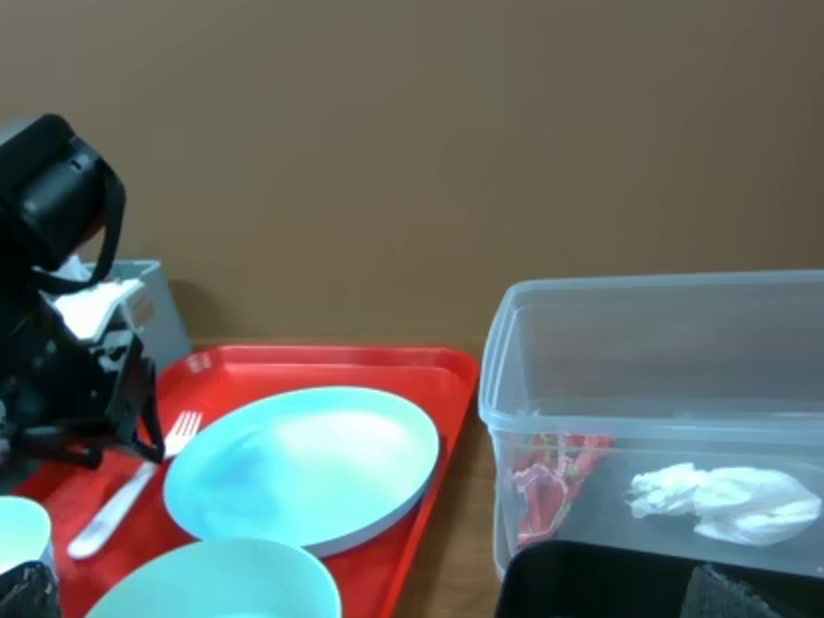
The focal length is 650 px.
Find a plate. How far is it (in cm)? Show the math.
Location: (303, 473)
Edges: (169, 472), (431, 472)
Size in the image = 431 − 169 = 262 px
True size ≈ 18.0 cm
Depth = focal length × true size / size in the image = 650 × 18.0 / 262 = 44.7 cm
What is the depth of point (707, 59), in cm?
46.7
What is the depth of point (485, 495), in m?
0.408
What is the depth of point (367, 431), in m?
0.487
